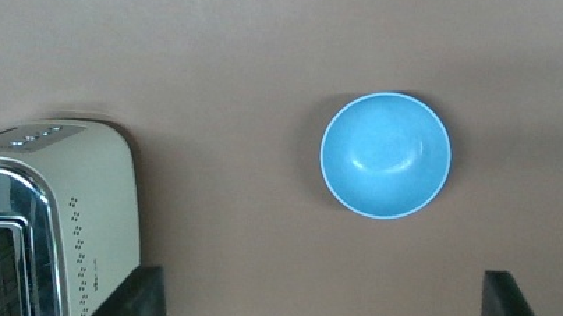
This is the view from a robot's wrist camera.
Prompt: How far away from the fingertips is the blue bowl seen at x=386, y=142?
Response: About 44.0cm.

